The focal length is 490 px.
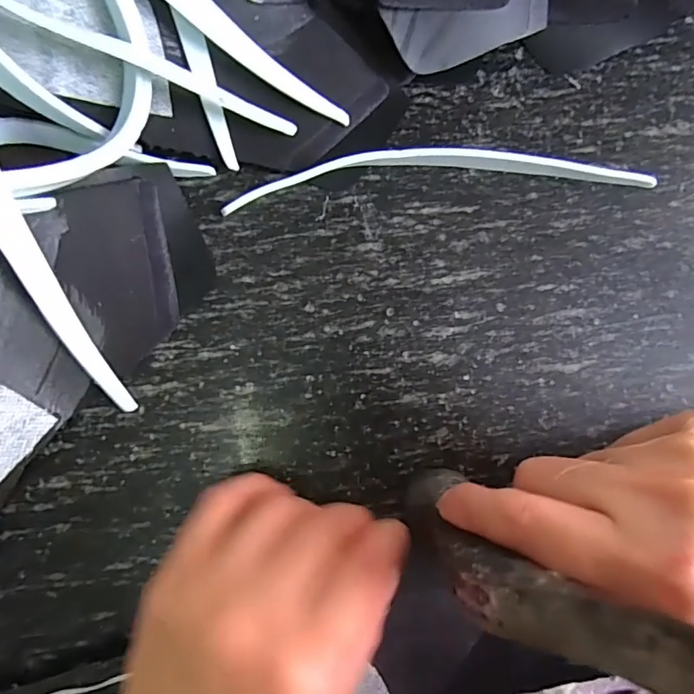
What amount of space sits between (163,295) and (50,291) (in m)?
0.043

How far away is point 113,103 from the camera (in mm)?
200

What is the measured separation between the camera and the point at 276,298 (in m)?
0.228

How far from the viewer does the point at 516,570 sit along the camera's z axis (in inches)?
5.33

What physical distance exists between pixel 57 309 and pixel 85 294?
0.043ft

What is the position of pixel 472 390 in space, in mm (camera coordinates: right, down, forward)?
(59, 20, 230)

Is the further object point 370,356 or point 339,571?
point 370,356

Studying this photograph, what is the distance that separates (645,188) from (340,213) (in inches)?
6.17

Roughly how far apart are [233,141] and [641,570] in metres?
0.221

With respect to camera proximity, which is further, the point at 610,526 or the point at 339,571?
the point at 339,571

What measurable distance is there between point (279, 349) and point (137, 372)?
64 millimetres

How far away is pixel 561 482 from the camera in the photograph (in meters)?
0.156

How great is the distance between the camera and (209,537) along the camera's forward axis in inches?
6.59

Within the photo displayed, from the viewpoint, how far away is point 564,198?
0.245 meters

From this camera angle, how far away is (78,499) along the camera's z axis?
8.34 inches

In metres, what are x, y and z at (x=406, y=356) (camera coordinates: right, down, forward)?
(0.028, 0.004, 0.230)

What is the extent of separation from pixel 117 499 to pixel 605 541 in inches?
7.41

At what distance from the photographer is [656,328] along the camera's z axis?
0.241 metres

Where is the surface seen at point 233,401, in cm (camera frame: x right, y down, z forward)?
(-5.1, 2.4, 22.1)

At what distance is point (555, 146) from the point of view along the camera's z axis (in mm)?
248

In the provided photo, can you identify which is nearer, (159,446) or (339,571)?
(339,571)

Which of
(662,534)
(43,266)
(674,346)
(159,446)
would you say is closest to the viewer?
(662,534)

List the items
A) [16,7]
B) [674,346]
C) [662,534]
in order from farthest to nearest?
[674,346] → [16,7] → [662,534]
